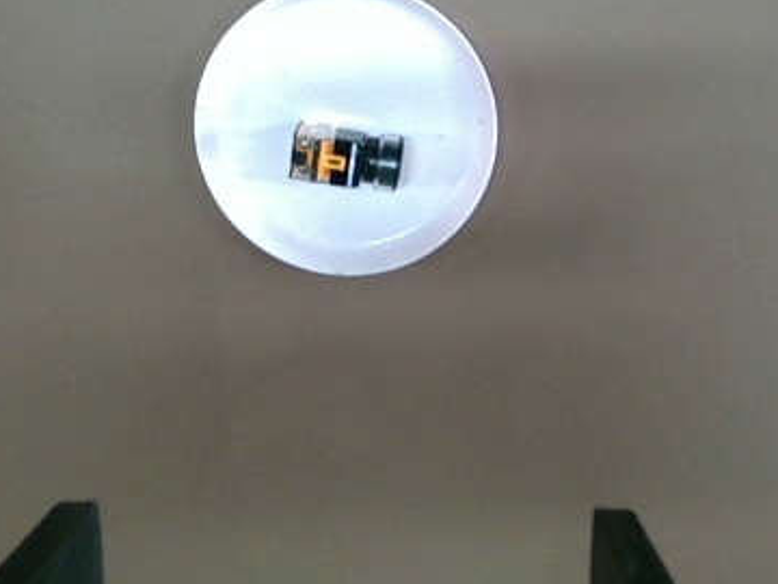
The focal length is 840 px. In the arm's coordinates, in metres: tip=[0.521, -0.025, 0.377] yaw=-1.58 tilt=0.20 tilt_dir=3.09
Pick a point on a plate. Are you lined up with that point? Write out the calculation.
Plate: pixel (349, 57)
Going straight down, the gripper lands at: (389, 137)
Offset right in the image: about -0.024 m
Offset up in the image: about 0.048 m
Image right, in the arm's axes = (cos(yaw), sin(yaw)) = (cos(-1.58), sin(-1.58)) = (-0.009, -1.000)
Image up, in the arm's axes = (-sin(yaw), cos(yaw)) = (1.000, -0.009)
Move = offset right * image right + offset up * image up = -0.024 * (-0.009, -1.000) + 0.048 * (1.000, -0.009) = (0.048, 0.024) m
New position = tip + move = (0.521, -0.025) + (0.048, 0.024) = (0.569, -0.001) m
Length of the move = sqrt(0.048^2 + 0.024^2) = 0.054 m
Lined up (within 0.02 m)? 0.054 >= 0.02, so no
